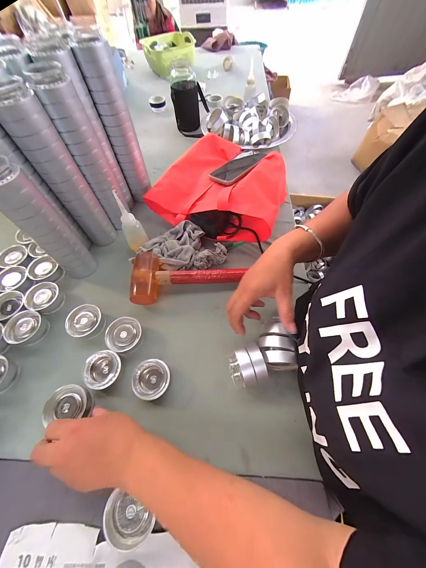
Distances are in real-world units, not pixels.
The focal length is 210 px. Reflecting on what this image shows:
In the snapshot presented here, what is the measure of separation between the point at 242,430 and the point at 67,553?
0.262m

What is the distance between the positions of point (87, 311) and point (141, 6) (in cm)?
159.3

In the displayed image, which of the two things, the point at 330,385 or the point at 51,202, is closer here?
the point at 330,385

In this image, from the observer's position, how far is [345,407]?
0.725 feet

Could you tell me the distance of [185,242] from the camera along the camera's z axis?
50.1 cm

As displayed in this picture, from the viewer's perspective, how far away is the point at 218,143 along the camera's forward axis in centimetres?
56.2

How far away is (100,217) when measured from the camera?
48.2 cm

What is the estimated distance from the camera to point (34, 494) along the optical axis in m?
0.293

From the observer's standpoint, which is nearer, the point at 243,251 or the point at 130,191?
the point at 243,251

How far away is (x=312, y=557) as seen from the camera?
18.1 cm

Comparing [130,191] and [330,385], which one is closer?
[330,385]

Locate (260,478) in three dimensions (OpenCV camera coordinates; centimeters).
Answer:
(6.9, 28.3, 30.4)

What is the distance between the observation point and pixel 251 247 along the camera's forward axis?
0.525 meters

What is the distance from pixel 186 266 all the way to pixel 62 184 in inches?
10.88

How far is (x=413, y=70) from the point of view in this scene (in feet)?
4.529

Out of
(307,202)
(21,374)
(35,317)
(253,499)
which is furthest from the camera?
(307,202)

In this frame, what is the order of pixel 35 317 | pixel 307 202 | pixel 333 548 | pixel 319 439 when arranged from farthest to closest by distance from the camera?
pixel 307 202 > pixel 35 317 > pixel 319 439 > pixel 333 548

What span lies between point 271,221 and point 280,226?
0.119 m

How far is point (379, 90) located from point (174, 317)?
2.595 metres

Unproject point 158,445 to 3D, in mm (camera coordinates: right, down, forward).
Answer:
(-67, 199, 256)

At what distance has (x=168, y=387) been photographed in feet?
1.191

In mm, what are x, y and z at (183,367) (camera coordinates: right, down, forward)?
(-53, 153, 381)

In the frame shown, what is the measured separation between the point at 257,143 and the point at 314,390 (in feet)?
2.123
